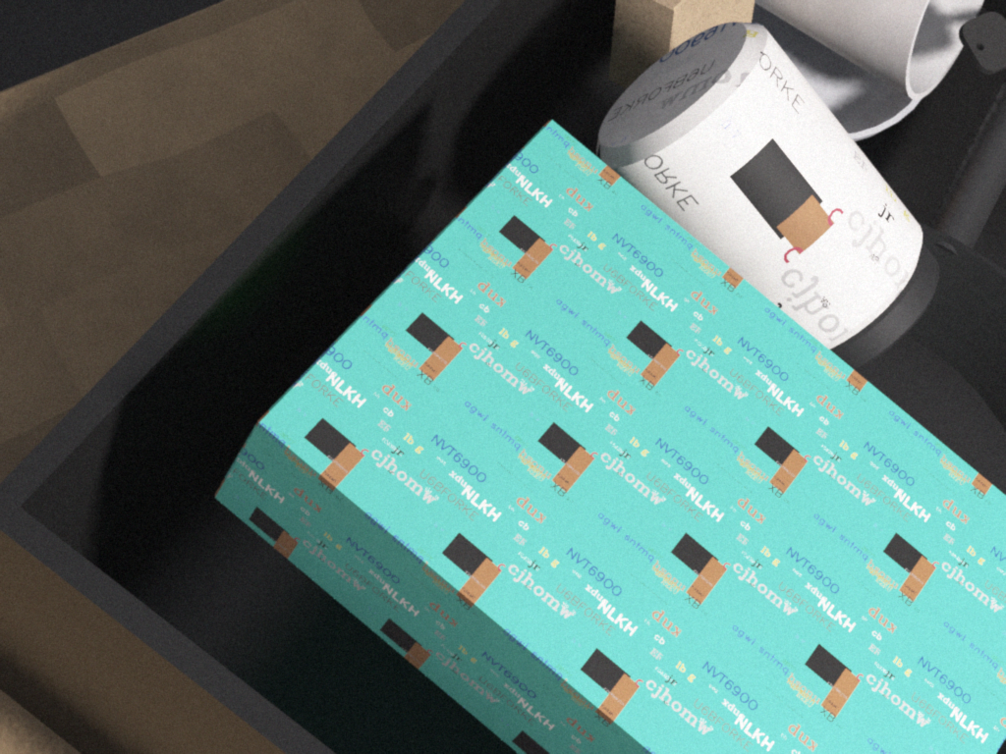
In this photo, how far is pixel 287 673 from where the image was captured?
1034mm

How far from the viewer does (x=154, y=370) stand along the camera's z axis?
2.970 feet

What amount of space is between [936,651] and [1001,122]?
32.7 cm

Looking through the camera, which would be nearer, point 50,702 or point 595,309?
point 595,309

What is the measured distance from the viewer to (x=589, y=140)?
1179 millimetres

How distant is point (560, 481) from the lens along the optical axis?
0.87 meters

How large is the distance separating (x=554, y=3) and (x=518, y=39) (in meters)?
0.03

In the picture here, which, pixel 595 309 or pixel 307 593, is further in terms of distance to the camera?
pixel 307 593

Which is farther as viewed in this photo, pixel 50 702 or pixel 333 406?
pixel 50 702

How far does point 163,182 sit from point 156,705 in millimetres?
313

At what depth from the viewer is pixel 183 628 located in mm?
1034

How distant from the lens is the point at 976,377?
1.10m

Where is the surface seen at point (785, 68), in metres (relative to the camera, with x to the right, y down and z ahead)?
(0.114, -0.124, 0.993)

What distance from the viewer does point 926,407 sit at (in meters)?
1.09

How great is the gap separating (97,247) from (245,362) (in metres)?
0.12

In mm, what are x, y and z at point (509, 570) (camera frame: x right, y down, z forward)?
(2, 66, 843)

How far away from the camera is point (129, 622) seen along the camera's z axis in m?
0.85

